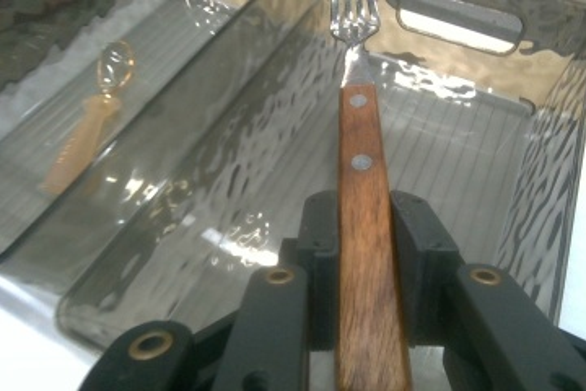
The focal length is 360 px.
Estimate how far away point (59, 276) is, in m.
0.153
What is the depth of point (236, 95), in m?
0.223
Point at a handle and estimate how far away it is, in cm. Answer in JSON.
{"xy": [78, 150], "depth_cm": 23.3}
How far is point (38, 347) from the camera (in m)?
0.183
